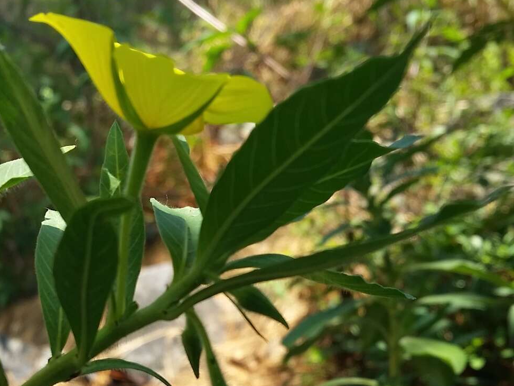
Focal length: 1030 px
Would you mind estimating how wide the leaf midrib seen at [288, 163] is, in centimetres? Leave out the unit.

0.1

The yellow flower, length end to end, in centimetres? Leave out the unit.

4.6

